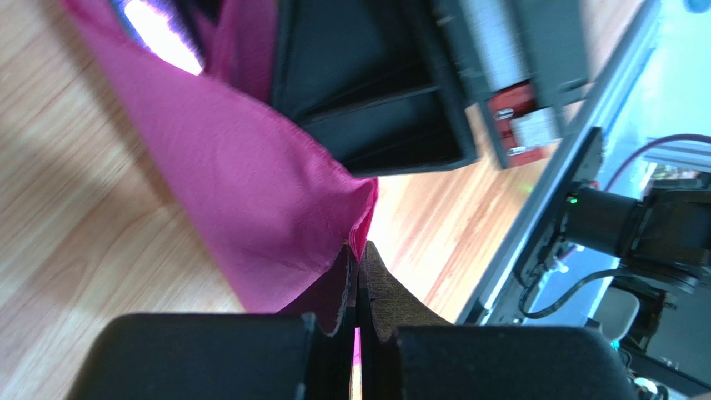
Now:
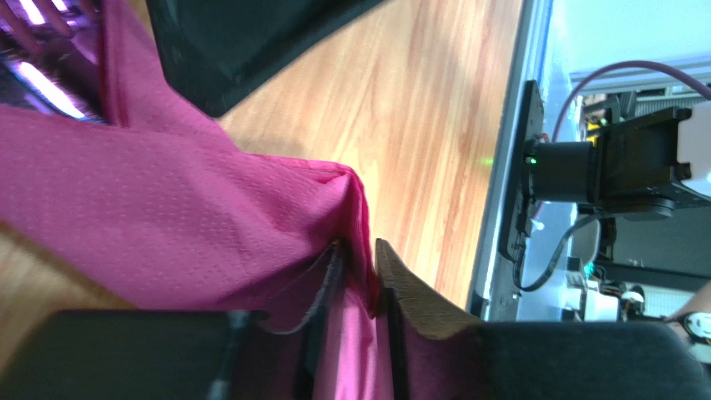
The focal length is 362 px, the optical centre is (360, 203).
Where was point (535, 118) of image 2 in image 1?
[591, 163]
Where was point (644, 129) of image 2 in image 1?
[694, 204]
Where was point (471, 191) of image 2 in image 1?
[501, 207]
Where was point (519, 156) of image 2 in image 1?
[562, 193]
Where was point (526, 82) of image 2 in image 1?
[592, 128]
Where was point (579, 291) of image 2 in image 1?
hidden
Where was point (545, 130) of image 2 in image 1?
[598, 179]
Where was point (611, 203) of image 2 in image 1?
[635, 263]
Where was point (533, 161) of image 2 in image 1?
[573, 201]
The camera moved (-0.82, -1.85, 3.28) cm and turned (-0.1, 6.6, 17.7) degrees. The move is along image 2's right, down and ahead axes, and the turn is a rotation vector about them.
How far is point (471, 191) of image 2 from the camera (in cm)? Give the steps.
Same point in image 1: (501, 207)
Lens distortion: small
With the camera's turn undone = (501, 207) rotated by (0.1, -6.6, -17.7) degrees = (450, 171)
Shift in x = 450 - 471 = -21 px
Pixels from centre = 450 - 360 = 90 px
Depth = (focal length * move right - pixels from centre * move ahead) / shift = (362 * (-0.82) - 90 * 3.28) / (-21) = (-296.84 - 295.2) / (-21) = -592.04 / (-21) = 28.2 cm
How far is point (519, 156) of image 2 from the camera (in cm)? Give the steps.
Same point in image 1: (562, 193)
Lens distortion: small
With the camera's turn undone = (562, 193) rotated by (0.1, -6.6, -17.7) degrees = (499, 141)
Shift in x = 499 - 519 = -20 px
Pixels from centre = 499 - 360 = 139 px
Depth = (focal length * move right - pixels from centre * move ahead) / shift = (362 * (-0.82) - 139 * 3.28) / (-20) = (-296.84 - 455.92) / (-20) = -752.76 / (-20) = 37.6 cm
